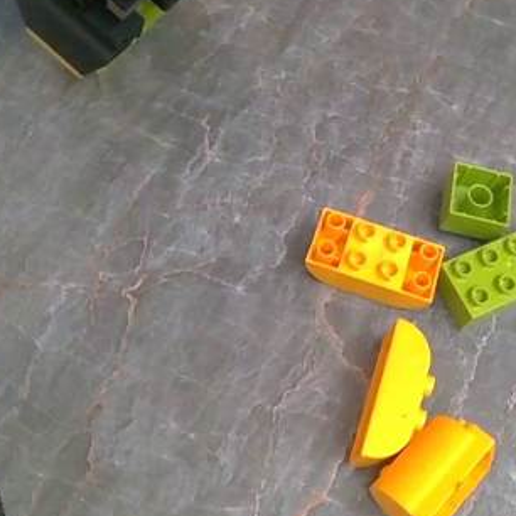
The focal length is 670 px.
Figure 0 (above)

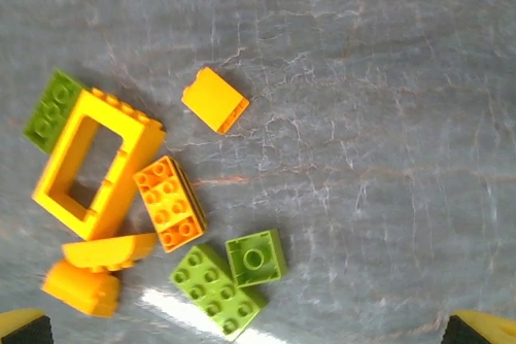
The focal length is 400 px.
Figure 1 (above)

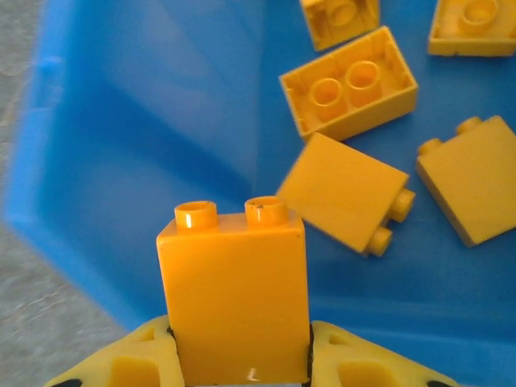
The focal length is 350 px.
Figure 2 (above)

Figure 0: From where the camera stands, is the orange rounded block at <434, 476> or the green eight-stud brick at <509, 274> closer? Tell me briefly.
the orange rounded block

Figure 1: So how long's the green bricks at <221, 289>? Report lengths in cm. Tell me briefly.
6.4 centimeters.

